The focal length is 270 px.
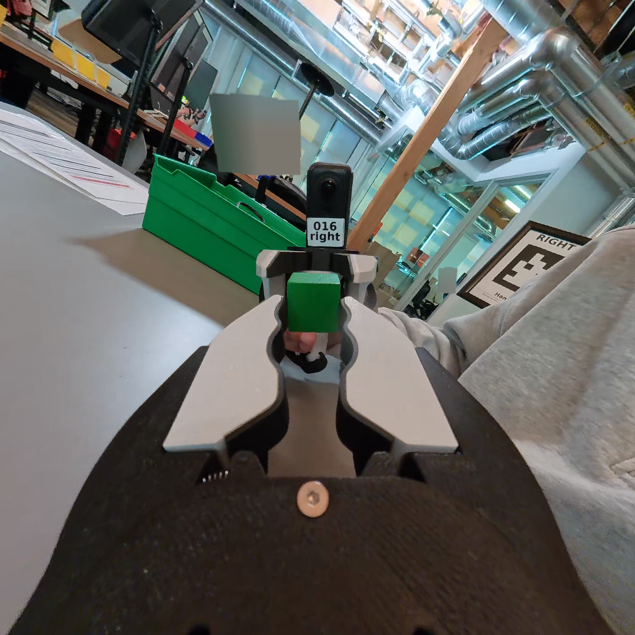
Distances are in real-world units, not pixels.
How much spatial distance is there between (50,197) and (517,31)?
3051 mm

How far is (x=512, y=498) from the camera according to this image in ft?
0.176

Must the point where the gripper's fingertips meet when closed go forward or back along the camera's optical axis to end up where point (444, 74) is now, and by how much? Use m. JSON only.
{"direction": "forward", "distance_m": 3.147}

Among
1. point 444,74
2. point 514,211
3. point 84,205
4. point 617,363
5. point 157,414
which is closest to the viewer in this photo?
point 157,414

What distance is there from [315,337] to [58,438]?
0.573 feet

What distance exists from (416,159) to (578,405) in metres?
2.927

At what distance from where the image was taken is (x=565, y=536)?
0.170 m

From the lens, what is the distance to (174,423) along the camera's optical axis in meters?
0.068

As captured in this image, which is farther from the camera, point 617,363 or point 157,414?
point 617,363

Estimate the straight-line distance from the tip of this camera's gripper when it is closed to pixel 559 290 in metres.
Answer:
0.259

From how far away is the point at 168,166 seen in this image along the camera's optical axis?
0.384m

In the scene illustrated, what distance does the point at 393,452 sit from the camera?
0.064 meters

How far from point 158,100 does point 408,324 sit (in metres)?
4.186

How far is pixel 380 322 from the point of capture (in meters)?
0.106

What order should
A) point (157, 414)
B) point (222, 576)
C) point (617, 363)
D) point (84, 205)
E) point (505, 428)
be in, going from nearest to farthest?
1. point (222, 576)
2. point (157, 414)
3. point (617, 363)
4. point (505, 428)
5. point (84, 205)

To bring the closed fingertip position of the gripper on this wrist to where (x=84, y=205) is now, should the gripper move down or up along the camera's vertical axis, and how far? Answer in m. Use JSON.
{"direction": "up", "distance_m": 0.137}

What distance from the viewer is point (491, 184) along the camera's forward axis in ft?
11.385

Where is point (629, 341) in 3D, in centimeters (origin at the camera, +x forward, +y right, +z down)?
(19.9, 23.2, 1.8)

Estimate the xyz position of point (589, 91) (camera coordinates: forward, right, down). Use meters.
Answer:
(1.785, 1.825, -1.512)

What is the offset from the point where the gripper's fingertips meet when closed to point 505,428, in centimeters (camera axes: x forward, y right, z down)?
(10.0, 17.5, 11.1)

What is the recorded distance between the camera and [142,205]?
463 millimetres

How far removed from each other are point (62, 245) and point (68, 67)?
8.987 ft

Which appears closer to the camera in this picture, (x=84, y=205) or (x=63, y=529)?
(x=63, y=529)

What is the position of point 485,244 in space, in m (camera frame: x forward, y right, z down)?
(4.196, 2.643, -1.149)

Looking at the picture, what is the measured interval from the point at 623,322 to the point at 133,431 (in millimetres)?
322

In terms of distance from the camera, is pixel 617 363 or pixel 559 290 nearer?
pixel 617 363

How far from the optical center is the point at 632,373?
188mm
